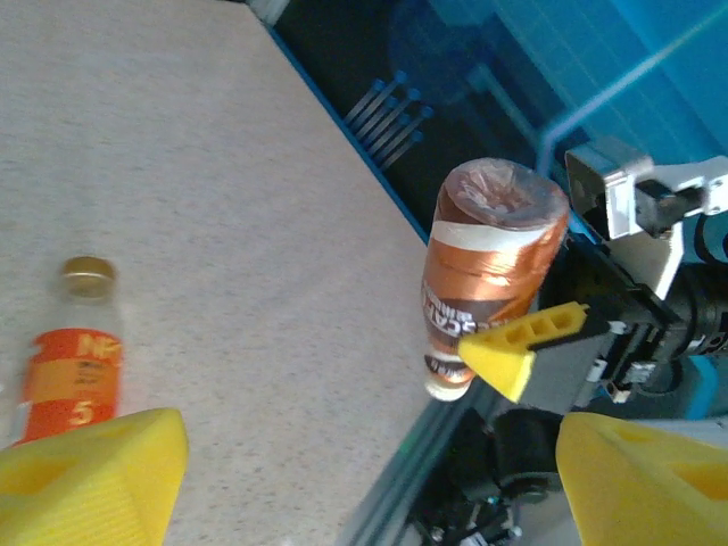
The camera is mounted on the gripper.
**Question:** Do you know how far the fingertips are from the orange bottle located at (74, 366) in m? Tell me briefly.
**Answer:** About 0.274 m from the orange bottle located at (74, 366).

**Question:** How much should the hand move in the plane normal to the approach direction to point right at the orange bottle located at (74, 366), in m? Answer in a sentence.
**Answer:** In gripper coordinates, pointing the fingers straight at the orange bottle located at (74, 366) calls for a shift of 0.194 m to the left and 0.113 m down.

